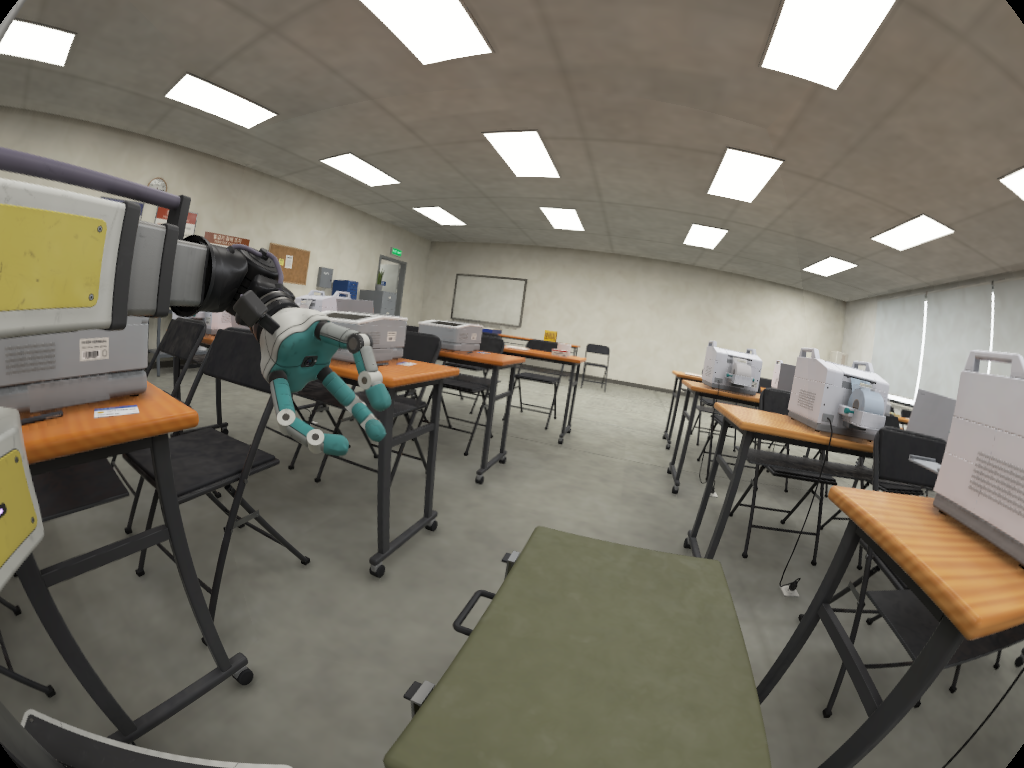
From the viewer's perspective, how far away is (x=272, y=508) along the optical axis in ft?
4.592

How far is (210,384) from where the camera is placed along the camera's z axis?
3.143m

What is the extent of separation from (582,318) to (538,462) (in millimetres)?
6158

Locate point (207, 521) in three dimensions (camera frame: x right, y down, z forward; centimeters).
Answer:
(-127.2, 57.4, 114.0)

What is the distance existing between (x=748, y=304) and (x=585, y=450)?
6530mm

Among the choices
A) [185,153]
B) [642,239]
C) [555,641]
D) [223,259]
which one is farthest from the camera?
[642,239]

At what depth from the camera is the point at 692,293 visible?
743.4 centimetres

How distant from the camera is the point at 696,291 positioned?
291.35 inches

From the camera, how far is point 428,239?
29.507 ft

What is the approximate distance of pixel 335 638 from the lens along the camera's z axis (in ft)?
2.701

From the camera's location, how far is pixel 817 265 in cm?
475.0

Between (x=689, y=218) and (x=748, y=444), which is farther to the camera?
(x=689, y=218)

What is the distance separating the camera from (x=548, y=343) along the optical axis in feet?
12.795

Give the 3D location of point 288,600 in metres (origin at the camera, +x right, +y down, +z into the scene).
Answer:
(-0.708, 0.686, 0.911)

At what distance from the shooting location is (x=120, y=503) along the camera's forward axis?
0.967 metres

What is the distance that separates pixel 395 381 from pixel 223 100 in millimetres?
3800

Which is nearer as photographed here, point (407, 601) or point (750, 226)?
point (407, 601)

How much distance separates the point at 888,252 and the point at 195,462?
22.253ft

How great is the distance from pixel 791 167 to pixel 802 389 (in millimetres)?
2838

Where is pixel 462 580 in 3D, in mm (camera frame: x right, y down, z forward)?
(-179, 709, 1228)

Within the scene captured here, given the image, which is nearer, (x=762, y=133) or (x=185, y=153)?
(x=762, y=133)

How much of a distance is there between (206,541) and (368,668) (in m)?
0.852

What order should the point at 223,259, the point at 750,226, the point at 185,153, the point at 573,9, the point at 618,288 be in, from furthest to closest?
1. the point at 618,288
2. the point at 750,226
3. the point at 185,153
4. the point at 573,9
5. the point at 223,259
